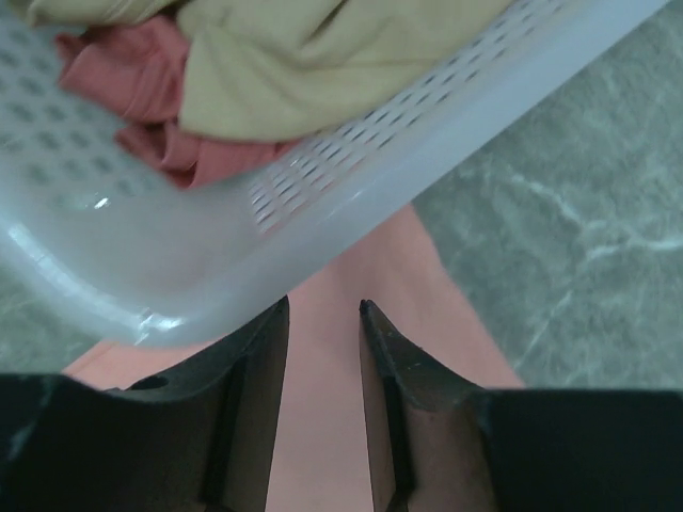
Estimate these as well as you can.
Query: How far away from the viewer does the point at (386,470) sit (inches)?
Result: approx. 2.7 inches
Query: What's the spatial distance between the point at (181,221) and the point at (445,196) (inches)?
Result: approx. 5.2 inches
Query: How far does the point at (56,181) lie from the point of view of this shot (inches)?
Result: approx. 4.5 inches
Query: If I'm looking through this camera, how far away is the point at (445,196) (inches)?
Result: approx. 8.5 inches
